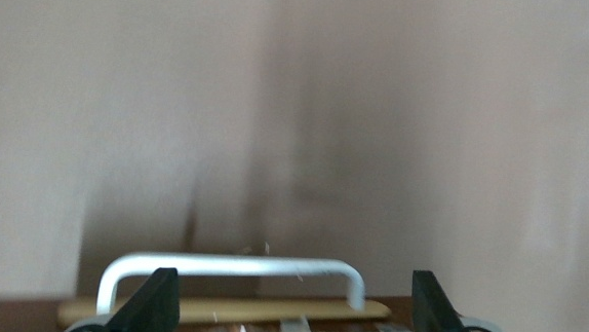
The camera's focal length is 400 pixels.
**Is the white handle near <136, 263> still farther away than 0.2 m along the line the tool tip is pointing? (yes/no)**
no

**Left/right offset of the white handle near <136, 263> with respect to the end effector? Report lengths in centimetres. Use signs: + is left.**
+12.3

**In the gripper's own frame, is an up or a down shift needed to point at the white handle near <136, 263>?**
down

